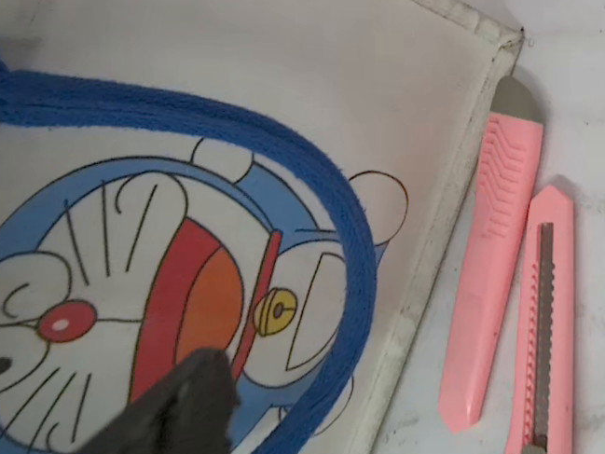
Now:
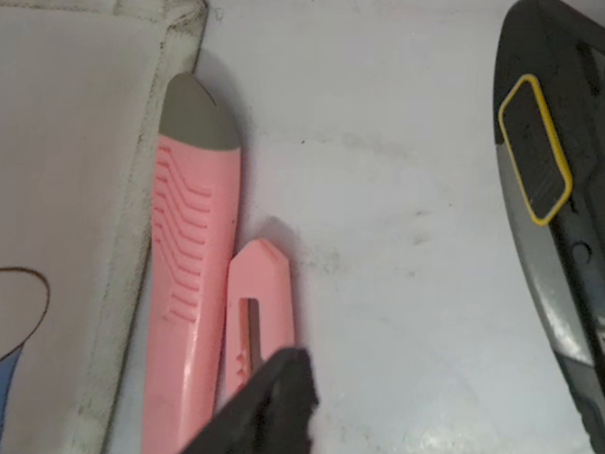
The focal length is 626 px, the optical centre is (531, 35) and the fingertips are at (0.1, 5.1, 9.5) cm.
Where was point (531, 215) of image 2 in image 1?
out of view
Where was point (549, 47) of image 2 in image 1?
out of view
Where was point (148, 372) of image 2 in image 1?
[462, 278]
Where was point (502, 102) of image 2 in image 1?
out of view
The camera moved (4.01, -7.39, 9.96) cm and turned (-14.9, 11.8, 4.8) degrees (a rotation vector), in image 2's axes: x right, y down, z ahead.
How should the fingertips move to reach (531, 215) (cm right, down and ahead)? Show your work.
Match in image 1: out of view, so can't triangulate
Depth by eye ~ 16.3 cm
Right of the camera ~ 0.0 cm
Down from the camera ~ 4.4 cm
From the fingertips = (right, down, depth) - fingertips = (0.0, 4.4, 16.3) - (0.1, 5.1, 9.5) = (-0.1, -0.7, 6.8) cm
If I closed now, would that point be between the fingertips? no
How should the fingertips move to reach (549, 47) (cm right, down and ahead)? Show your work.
Match in image 1: out of view, so can't triangulate
Depth by eye ~ 15.9 cm
Right of the camera = (x - centre x) * depth / focal length = (549 - 531) * 15.9 / 626 = 0.5 cm
Down from the camera = (y - centre y) * depth / focal length = (47 - 35) * 15.9 / 626 = 0.3 cm
From the fingertips = (right, down, depth) - fingertips = (0.5, 0.3, 15.9) - (0.1, 5.1, 9.5) = (0.4, -4.8, 6.4) cm
If I closed now, would that point be between the fingertips? no
